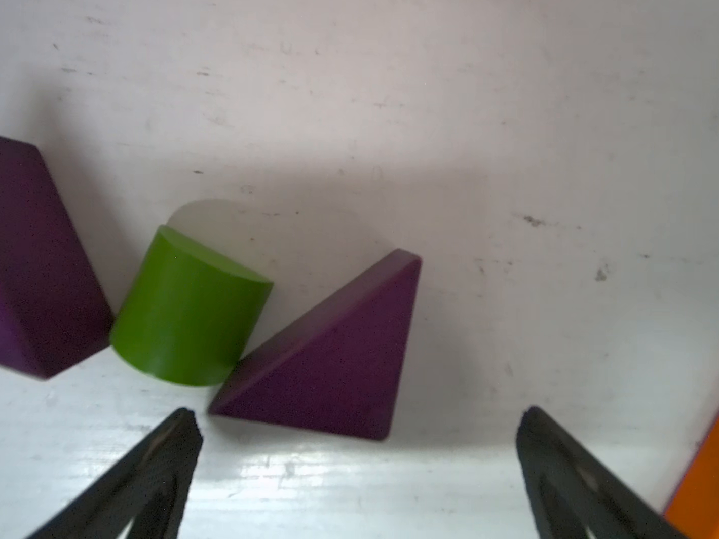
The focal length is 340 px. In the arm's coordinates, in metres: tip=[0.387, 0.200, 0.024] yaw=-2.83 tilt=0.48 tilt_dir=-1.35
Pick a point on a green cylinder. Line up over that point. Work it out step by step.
Green cylinder: at (191, 305)
Where the gripper would land: (358, 405)
Gap right in the image ≈ -0.044 m
Gap up in the image ≈ 0.033 m
Image right, in the arm's axes = (cos(yaw), sin(yaw)) = (cos(-2.83), sin(-2.83)) = (-0.952, -0.307)
Image up, in the arm's axes = (-sin(yaw), cos(yaw)) = (0.307, -0.952)
Move = gap right × image right + gap up × image up = -0.044 × (-0.952, -0.307) + 0.033 × (0.307, -0.952) = (0.052, -0.018) m
New position = tip + move = (0.387, 0.200) + (0.052, -0.018) = (0.439, 0.182) m
Distance to move = √(0.052² + (-0.018)²) = 0.055 m
Lined up before moving (within 0.02 m)? 0.055 ≥ 0.02, so no
